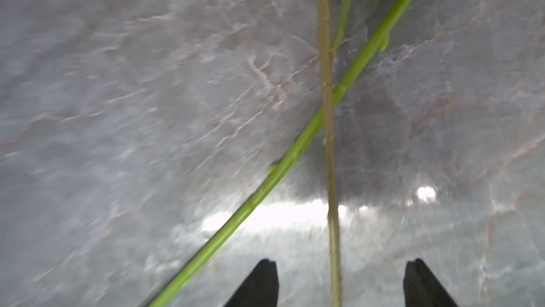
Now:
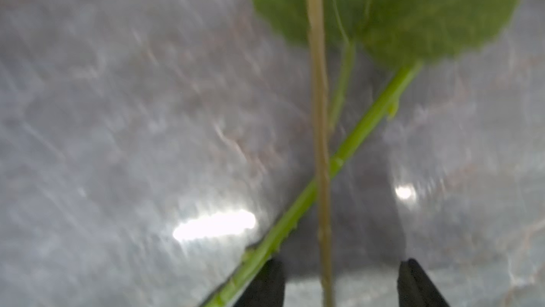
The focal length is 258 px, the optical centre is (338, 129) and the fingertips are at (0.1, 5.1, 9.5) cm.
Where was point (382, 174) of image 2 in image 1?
[377, 101]
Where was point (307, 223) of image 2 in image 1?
[318, 142]
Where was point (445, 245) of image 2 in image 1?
[431, 168]
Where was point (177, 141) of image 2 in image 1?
[220, 70]
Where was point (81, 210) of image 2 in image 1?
[151, 123]
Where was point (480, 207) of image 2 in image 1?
[461, 134]
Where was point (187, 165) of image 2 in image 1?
[227, 90]
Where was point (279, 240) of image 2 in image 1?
[297, 154]
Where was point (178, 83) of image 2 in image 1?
[223, 25]
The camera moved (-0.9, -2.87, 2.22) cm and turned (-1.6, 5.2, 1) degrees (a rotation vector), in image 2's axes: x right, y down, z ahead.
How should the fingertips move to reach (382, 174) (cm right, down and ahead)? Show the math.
In image 1: (377, 101)
Lens distortion: small
Without the rotation = (377, 101) rotated by (1.6, -5.2, -1) degrees = (353, 94)
Shift in y = 94 - 174 = -80 px
Pixels from centre = 94 - 129 = -35 px
Depth = (focal length * move down - pixels from centre * move ahead) / shift = (258 * (-2.87) - (-35) * 2.22) / (-80) = (-740.46 - (-77.7)) / (-80) = -662.76 / (-80) = 8.3 cm
Right of the camera = (x - centre x) * depth / focal length = (382 - 338) * 8.3 / 258 = 1.4 cm
Down from the camera = (y - centre y) * depth / focal length = (174 - 129) * 8.3 / 258 = 1.4 cm
Offset = (right, down, depth) - fingertips = (1.4, 1.4, 8.3) - (0.1, 5.1, 9.5) = (1.3, -3.7, -1.2) cm
Would the fingertips close on that exact spot? no
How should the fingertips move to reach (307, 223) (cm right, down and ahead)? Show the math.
In image 1: (318, 142)
Lens distortion: small
Without the rotation = (318, 142) rotated by (1.6, -5.2, -1) degrees = (294, 135)
Shift in y = 135 - 223 = -88 px
Pixels from centre = 135 - 129 = 6 px
Depth = (focal length * move down - pixels from centre * move ahead) / shift = (258 * (-2.87) - 6 * 2.22) / (-88) = (-740.46 - 13.32) / (-88) = -753.78 / (-88) = 8.6 cm
Right of the camera: about -1.0 cm
Down from the camera: about 2.9 cm
Offset = (right, down, depth) - fingertips = (-1.0, 2.9, 8.6) - (0.1, 5.1, 9.5) = (-1.1, -2.2, -0.9) cm
Would the fingertips close on that exact spot? no
